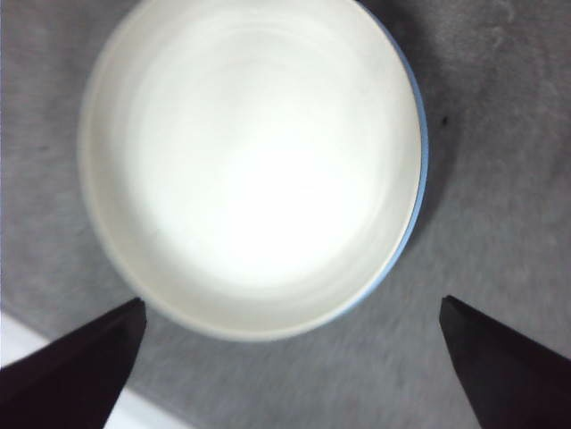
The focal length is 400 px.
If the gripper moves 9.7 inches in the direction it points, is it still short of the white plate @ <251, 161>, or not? No
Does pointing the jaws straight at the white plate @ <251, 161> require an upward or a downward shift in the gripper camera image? Head up to aim at the white plate @ <251, 161>.
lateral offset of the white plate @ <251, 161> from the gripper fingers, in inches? Maybe 1 inch to the left.
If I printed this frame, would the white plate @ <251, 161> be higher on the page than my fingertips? Yes.
